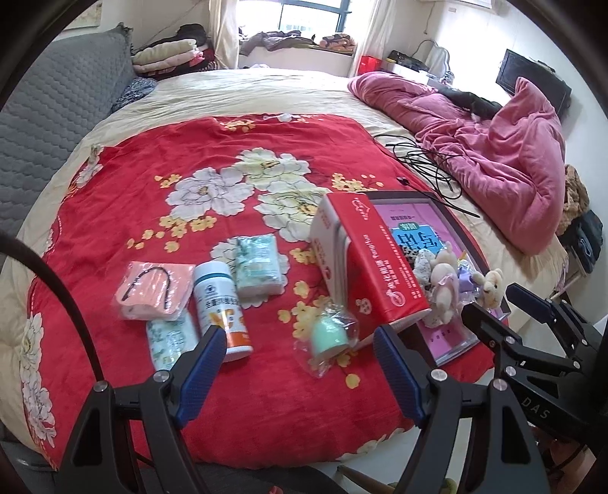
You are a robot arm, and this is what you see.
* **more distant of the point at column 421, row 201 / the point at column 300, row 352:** the point at column 421, row 201
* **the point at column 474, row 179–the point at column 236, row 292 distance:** 66.0 centimetres
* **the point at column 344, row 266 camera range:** 25.1 centimetres
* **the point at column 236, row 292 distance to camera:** 26.0 centimetres
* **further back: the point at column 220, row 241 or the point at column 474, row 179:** the point at column 474, row 179
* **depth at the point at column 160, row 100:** 69.7 centimetres
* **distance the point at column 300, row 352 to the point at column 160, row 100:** 113.4 centimetres
